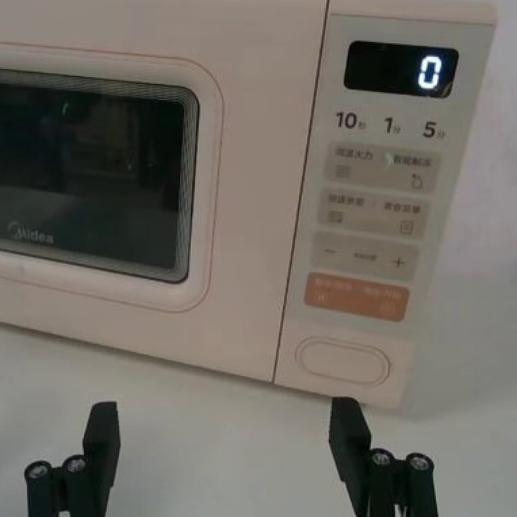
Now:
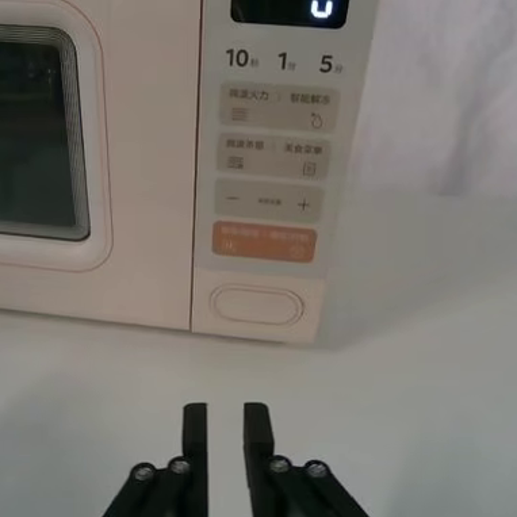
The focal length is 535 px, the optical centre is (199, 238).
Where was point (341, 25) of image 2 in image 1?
[446, 95]
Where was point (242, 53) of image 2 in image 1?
[351, 116]
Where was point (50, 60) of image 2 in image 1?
[176, 114]
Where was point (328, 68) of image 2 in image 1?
[431, 133]
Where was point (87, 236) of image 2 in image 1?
[184, 278]
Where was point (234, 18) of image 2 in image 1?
[347, 85]
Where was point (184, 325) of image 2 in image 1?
[267, 376]
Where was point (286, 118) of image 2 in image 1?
[387, 178]
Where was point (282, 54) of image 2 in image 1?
[388, 119]
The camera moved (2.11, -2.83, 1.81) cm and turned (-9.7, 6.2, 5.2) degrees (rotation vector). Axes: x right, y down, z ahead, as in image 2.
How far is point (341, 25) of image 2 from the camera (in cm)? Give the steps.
In image 1: (446, 95)
Lens distortion: small
With the camera's turn undone = (446, 95) rotated by (9.7, -6.2, -5.2) degrees = (374, -19)
Shift in y = -19 - 25 = -44 px
Pixels from centre = -19 - 238 = -257 px
Depth = (focal length * move down - pixels from centre * move ahead) / shift = (535 * (-2.83) - (-257) * 1.81) / (-44) = (-1514.05 - (-465.17)) / (-44) = -1048.88 / (-44) = 23.8 cm
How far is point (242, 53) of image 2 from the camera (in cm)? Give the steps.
In image 1: (351, 116)
Lens distortion: small
With the camera's turn undone = (351, 116) rotated by (9.7, -6.2, -5.2) degrees = (281, 9)
Shift in y = 9 - 53 = -44 px
Pixels from centre = 9 - 238 = -229 px
Depth = (focal length * move down - pixels from centre * move ahead) / shift = (535 * (-2.83) - (-229) * 1.81) / (-44) = (-1514.05 - (-414.49)) / (-44) = -1099.56 / (-44) = 25.0 cm
